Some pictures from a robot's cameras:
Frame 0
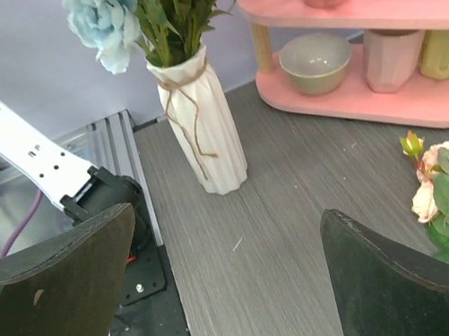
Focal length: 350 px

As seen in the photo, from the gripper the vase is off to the left.
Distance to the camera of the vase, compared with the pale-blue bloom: farther.
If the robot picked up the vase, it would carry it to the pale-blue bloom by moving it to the left in the frame.
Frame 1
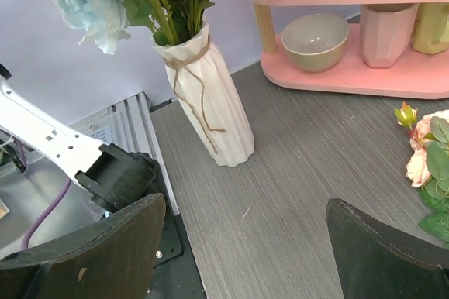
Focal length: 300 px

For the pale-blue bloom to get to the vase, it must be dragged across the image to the right.
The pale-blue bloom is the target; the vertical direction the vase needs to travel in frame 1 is up.
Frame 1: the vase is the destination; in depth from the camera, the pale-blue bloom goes farther
